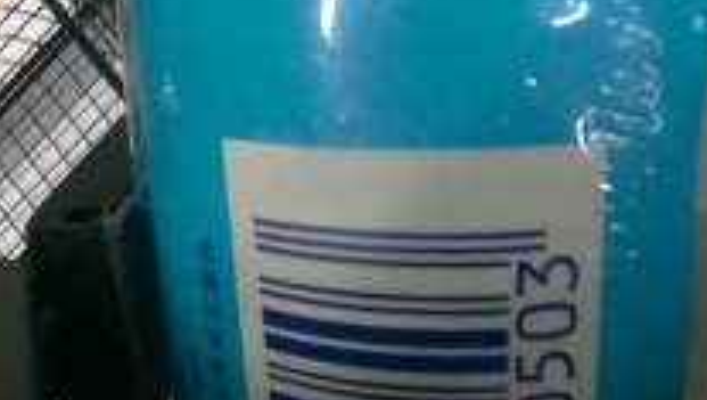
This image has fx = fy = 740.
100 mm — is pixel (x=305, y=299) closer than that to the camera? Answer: yes
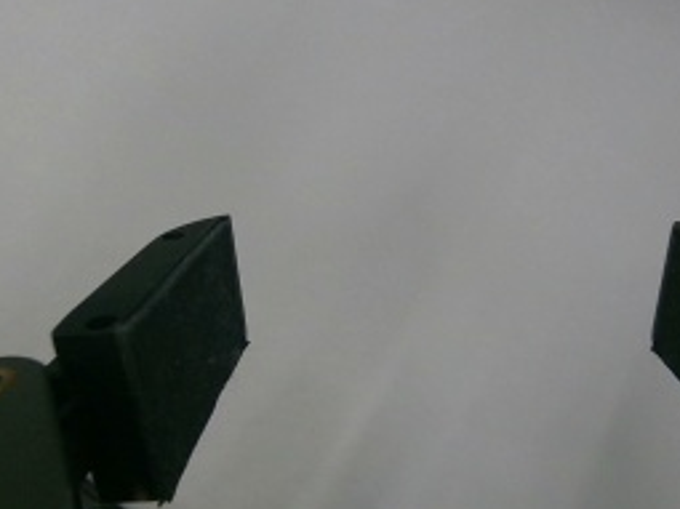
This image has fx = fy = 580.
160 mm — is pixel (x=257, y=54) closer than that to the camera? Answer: no
